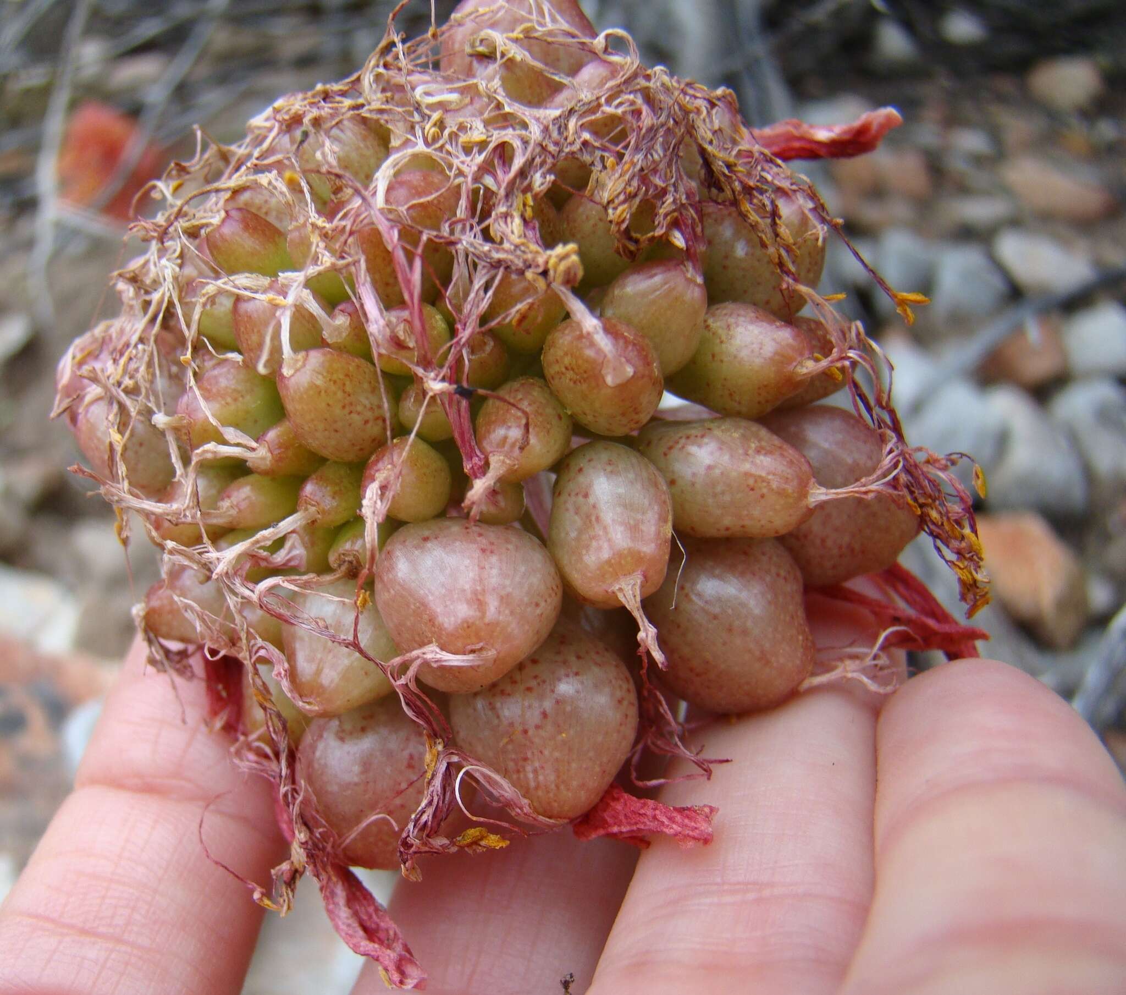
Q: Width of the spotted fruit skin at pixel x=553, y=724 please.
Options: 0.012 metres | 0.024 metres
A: 0.012 metres
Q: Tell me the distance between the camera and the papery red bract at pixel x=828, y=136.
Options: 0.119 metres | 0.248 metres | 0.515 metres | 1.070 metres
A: 0.119 metres
